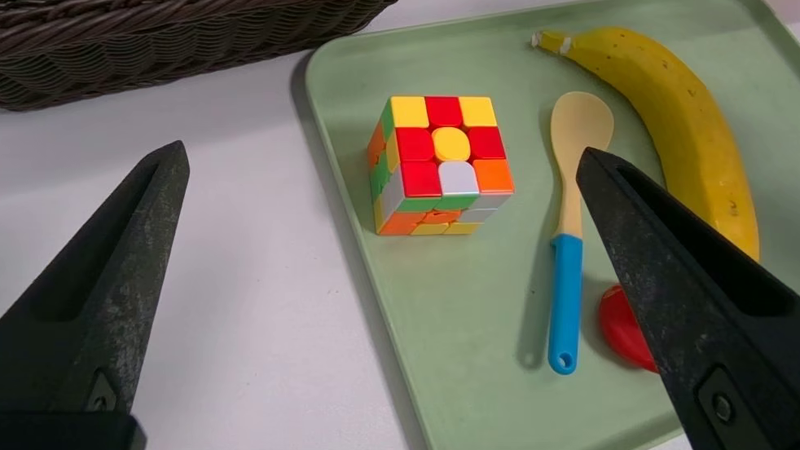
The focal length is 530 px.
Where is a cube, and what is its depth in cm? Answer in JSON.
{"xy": [437, 156], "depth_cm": 25.1}
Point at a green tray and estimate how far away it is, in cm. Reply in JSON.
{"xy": [462, 285], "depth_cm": 28.5}
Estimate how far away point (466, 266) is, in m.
0.289
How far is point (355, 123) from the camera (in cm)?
31.8
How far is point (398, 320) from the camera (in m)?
0.271
